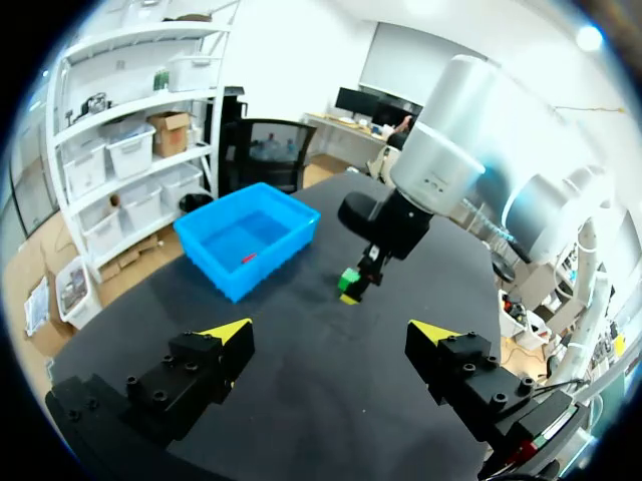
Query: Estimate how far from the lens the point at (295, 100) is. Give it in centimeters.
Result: Approximately 216.9 cm.
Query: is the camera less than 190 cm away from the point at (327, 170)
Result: No.
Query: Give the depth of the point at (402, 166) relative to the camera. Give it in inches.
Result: Approximately 8.5 in.
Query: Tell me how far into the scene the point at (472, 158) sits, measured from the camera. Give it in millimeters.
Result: Approximately 167 mm.
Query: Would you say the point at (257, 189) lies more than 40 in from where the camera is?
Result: No.
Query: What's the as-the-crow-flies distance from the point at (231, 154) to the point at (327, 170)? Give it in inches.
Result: Approximately 70.5 in.
